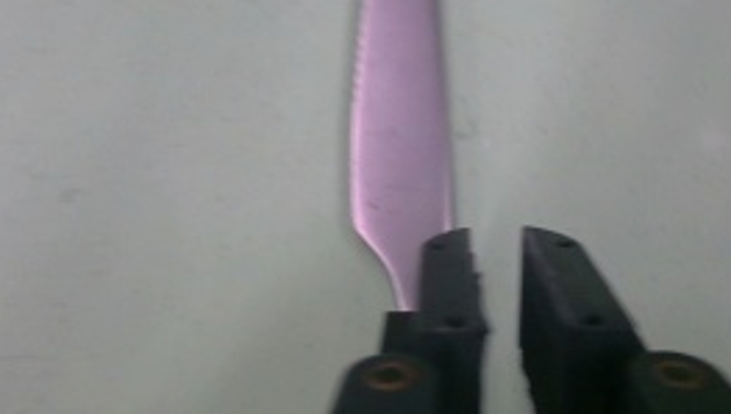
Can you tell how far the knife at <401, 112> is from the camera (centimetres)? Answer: About 14.0 centimetres.
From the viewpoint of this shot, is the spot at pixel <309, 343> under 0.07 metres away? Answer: No.
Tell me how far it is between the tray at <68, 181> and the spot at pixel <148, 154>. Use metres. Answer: ~0.017 metres
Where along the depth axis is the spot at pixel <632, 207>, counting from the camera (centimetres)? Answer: Its depth is about 13.5 centimetres.
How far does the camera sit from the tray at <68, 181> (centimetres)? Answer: I'd say 13.8 centimetres.
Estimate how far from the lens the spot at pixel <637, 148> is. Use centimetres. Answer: Roughly 13.8 centimetres from the viewpoint.
